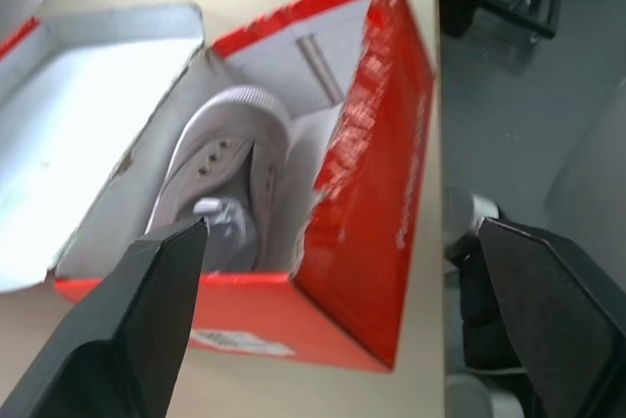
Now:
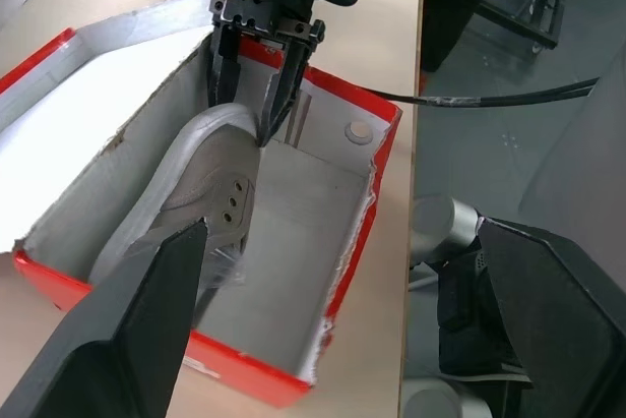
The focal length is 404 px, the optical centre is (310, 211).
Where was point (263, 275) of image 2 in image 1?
hidden
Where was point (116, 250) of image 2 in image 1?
hidden
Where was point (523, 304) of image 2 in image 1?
on the gripper
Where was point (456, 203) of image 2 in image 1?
[476, 198]
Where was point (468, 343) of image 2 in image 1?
[495, 337]
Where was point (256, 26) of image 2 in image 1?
moved
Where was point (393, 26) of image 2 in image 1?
hidden
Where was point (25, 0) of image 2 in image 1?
[42, 2]
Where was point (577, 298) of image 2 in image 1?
on the gripper
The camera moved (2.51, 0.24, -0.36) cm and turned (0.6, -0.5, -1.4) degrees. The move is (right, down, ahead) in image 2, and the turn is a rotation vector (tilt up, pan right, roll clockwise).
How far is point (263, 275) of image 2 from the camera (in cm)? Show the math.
In image 1: hidden, so can't triangulate
Depth ≈ 25.6 cm
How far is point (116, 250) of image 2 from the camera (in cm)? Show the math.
In image 1: hidden, so can't triangulate
Depth ≈ 18.6 cm
